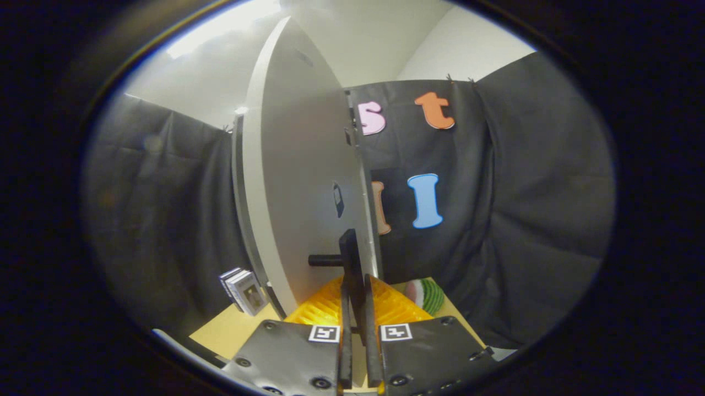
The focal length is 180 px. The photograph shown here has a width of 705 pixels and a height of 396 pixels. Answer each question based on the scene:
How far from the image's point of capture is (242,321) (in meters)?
0.375

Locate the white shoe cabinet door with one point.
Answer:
(297, 181)
